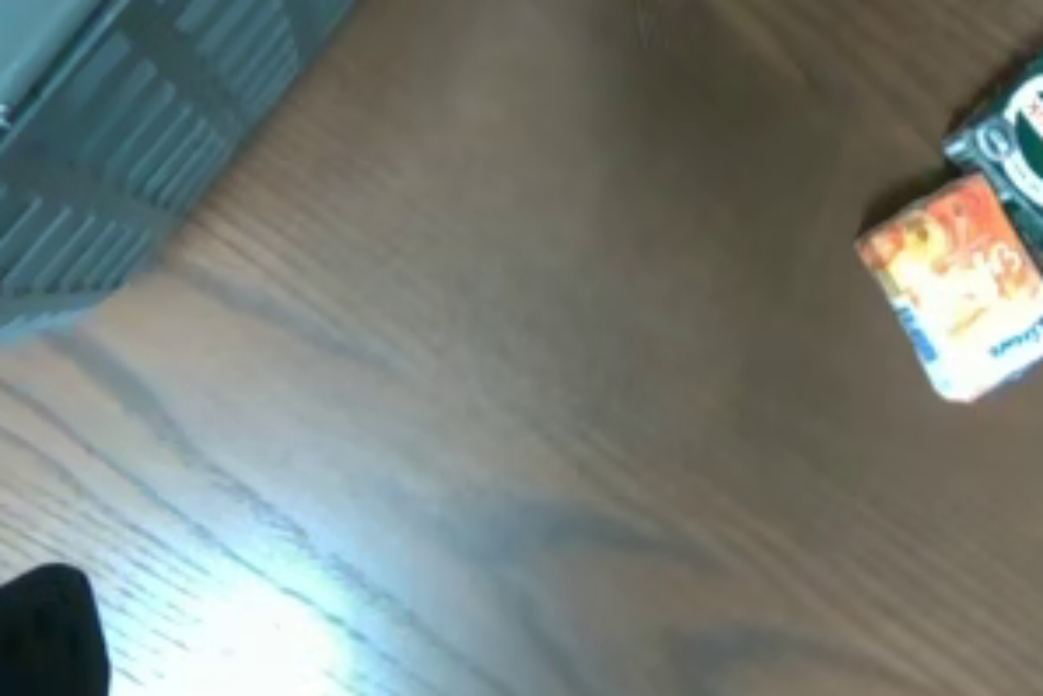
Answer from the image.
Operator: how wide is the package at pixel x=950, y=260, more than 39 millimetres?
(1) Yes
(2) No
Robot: 1
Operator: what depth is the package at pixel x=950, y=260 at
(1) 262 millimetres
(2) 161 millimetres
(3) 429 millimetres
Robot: 3
